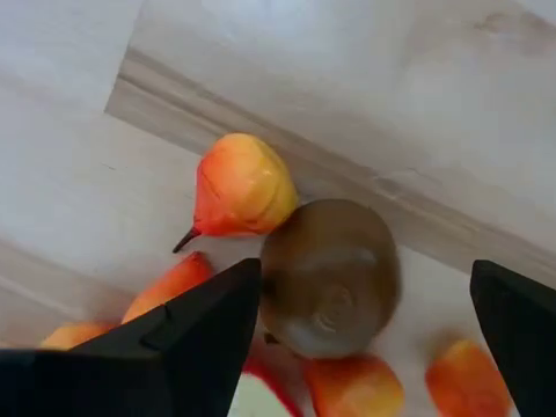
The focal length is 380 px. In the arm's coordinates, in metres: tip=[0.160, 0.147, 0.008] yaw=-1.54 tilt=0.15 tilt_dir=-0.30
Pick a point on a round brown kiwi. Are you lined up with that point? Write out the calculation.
Round brown kiwi: pixel (330, 276)
Spot straight below the gripper: (368, 274)
Gap right in the picture: about -0.011 m
Gap up in the picture: about 0.000 m
Picture right, in the arm's axes = (cos(yaw), sin(yaw)) = (cos(-1.54), sin(-1.54)) = (0.031, -1.000)
Picture up, in the arm's axes = (-sin(yaw), cos(yaw)) = (1.000, 0.031)
Move = gap right * picture right + gap up * picture up = -0.011 * (0.031, -1.000) + 0.000 * (1.000, 0.031) = (0.000, 0.011) m
Goal = tip + move = (0.160, 0.147) + (0.000, 0.011) = (0.160, 0.158) m
Length of the move = sqrt(0.000^2 + 0.011^2) = 0.011 m
Lined up (within 0.02 m)? 0.011 < 0.02, so yes
